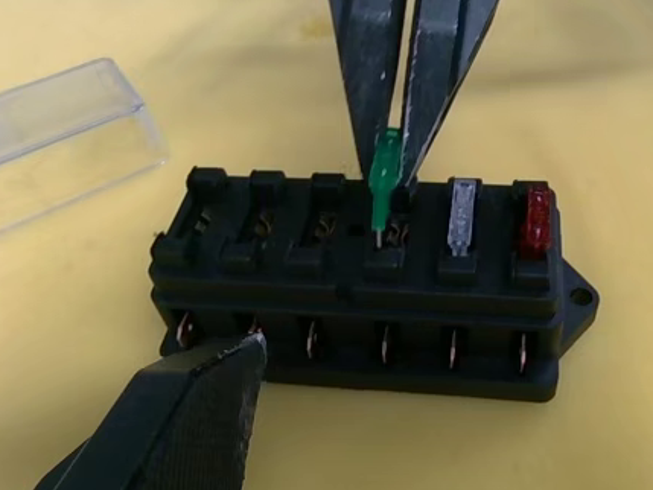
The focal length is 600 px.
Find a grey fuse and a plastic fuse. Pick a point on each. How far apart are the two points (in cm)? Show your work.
Grey fuse: pixel (463, 216), depth ~ 12.7 cm
Plastic fuse: pixel (387, 184), depth ~ 12.0 cm
Difference in the image plane ~ 1.7 cm
Depth difference = 12.7 - 12.0 = 0.7 cm
Straight-line distance = sqrt(difference in the image plane**2 + depth difference**2) = sqrt(1.7**2 + 0.7**2) = 1.8 cm
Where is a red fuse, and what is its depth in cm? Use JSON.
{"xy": [533, 219], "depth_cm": 12.4}
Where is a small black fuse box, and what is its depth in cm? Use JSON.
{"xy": [372, 289], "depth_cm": 12.2}
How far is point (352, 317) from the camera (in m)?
0.127
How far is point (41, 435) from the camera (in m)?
0.133
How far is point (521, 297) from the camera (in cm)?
11.9
